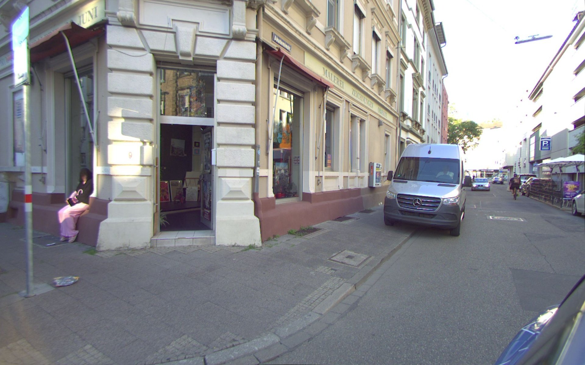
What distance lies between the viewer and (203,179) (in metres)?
7.13

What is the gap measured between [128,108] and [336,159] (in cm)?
672

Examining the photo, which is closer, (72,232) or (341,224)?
(72,232)

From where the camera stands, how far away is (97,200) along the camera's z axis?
5.82 metres

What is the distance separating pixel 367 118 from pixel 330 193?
15.8 feet

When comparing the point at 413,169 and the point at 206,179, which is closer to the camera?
the point at 206,179

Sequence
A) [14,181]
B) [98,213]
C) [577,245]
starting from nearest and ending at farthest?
[98,213] < [577,245] < [14,181]

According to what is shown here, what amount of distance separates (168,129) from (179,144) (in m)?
0.70

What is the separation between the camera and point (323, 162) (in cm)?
1069

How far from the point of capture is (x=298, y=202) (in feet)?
26.0

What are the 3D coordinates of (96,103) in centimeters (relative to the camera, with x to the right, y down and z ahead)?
(-372, -141, 585)

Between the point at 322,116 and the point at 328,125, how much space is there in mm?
1791

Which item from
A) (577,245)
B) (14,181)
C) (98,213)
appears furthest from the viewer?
(14,181)

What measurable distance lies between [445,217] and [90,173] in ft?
27.4

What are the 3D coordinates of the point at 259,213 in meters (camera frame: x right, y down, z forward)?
(-0.60, 0.67, 6.17)

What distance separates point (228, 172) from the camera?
5894 millimetres

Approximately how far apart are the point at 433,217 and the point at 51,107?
31.5ft

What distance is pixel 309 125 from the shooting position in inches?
332

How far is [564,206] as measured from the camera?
48.0 feet

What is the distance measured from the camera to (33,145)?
7566mm

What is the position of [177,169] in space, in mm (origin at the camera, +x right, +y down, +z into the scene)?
(-4165, -331, 11363)

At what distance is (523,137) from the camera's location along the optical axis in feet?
196
